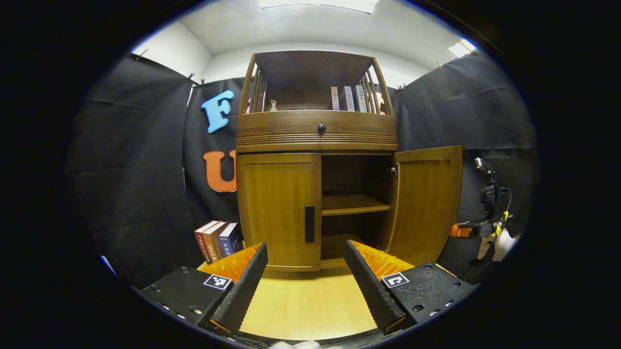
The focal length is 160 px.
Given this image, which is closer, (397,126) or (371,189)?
(371,189)

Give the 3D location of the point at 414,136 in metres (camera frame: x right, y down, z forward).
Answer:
(0.851, -0.366, 0.999)

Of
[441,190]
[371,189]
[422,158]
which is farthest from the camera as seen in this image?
[371,189]

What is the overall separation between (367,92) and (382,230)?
747 mm

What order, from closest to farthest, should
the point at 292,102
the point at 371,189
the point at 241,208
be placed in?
the point at 241,208 < the point at 371,189 < the point at 292,102

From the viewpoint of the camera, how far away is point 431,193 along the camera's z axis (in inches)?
12.78

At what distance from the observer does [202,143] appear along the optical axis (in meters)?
0.85

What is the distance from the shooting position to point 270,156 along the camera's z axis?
0.46 m

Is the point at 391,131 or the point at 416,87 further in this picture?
the point at 416,87

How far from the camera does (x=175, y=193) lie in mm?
714

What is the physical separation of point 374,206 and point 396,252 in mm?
220

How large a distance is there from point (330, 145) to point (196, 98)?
112.2 cm

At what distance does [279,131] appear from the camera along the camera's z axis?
0.46m

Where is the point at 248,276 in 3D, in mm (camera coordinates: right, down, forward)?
(-44, 83, 85)

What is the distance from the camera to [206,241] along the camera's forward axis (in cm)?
45.9

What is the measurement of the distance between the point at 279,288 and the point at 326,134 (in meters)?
0.67

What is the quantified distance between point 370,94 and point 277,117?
489 mm

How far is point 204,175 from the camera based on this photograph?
2.832 feet

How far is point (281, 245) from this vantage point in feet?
1.60

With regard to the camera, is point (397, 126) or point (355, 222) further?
point (397, 126)

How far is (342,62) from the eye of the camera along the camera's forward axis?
1.731ft

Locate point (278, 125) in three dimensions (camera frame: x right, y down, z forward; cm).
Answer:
(-9.3, -18.2, 45.5)

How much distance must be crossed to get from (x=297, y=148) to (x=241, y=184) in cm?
21.8
